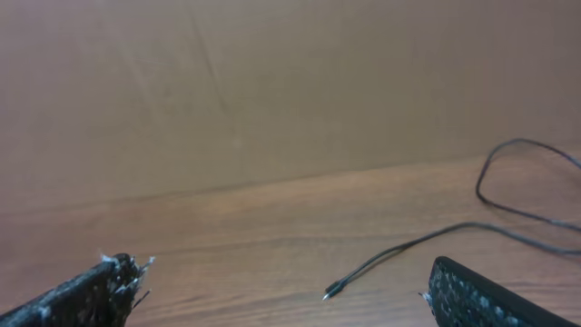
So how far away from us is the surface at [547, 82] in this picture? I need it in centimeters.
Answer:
45.6 centimeters
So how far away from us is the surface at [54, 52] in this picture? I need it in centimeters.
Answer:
51.2 centimeters
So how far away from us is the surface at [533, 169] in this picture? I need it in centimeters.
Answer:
47.8 centimeters
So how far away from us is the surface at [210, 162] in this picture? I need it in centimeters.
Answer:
61.9 centimeters
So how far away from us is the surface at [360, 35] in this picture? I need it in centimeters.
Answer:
44.5 centimeters
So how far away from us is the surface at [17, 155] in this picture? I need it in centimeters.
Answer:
66.6 centimeters
